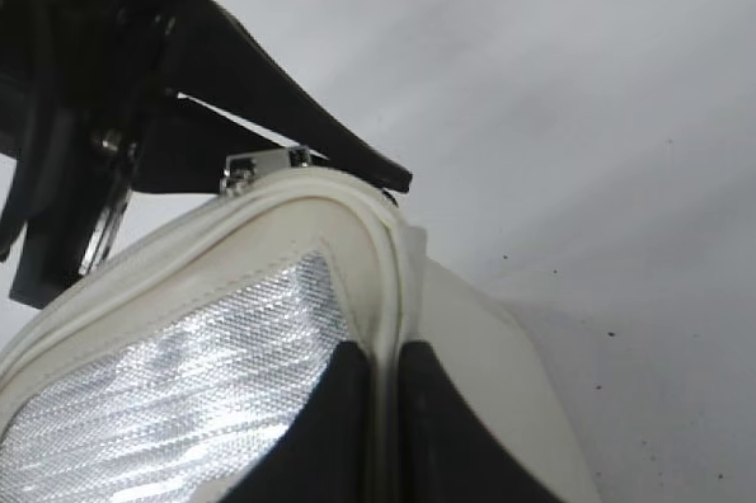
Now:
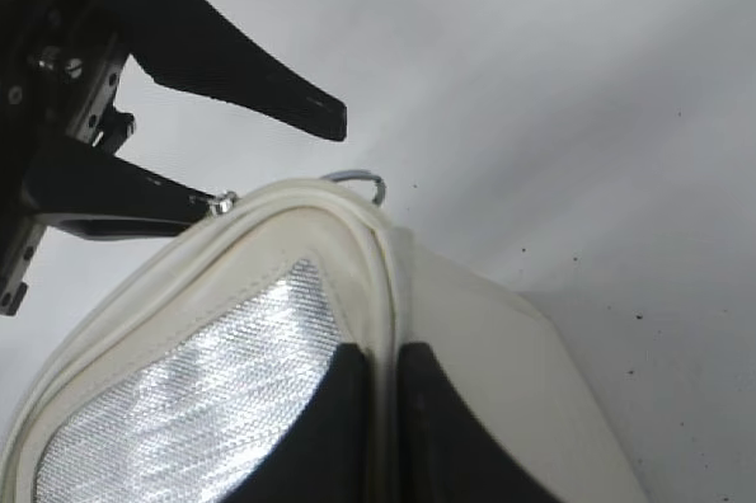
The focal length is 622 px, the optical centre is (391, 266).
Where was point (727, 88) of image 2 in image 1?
[719, 122]
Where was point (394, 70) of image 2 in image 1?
[392, 65]
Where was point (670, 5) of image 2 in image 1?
[672, 36]
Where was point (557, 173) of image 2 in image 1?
[546, 186]
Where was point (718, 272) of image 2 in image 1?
[692, 299]
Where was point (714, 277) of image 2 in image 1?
[688, 303]
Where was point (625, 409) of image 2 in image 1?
[590, 423]
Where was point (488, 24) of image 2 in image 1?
[492, 31]
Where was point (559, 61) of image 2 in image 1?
[559, 77]
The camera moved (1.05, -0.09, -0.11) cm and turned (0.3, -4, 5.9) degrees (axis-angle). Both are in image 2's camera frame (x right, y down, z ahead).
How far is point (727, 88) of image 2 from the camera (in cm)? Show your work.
Same point in image 1: (719, 122)
Lens distortion: small
Corrected for the turn = (719, 122) rotated by (-0.3, 4, -5.9) degrees = (759, 83)
Disparity in x = 759 - 727 = 32 px
Pixels from centre = 759 - 391 = 368 px
Depth = (focal length × move right - pixels from centre × move ahead) / disparity = (622 × 1.05 - 368 × (-0.11)) / 32 = (653.1 - (-40.48)) / 32 = 693.58 / 32 = 21.7 cm
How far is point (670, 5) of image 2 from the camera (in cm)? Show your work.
Same point in image 1: (672, 36)
Lens distortion: small
Corrected for the turn = (672, 36) rotated by (-0.3, 4, -5.9) degrees = (699, 1)
Disparity in x = 699 - 670 = 29 px
Pixels from centre = 699 - 391 = 308 px
Depth = (focal length × move right - pixels from centre × move ahead) / disparity = (622 × 1.05 - 308 × (-0.11)) / 29 = (653.1 - (-33.88)) / 29 = 686.98 / 29 = 23.7 cm
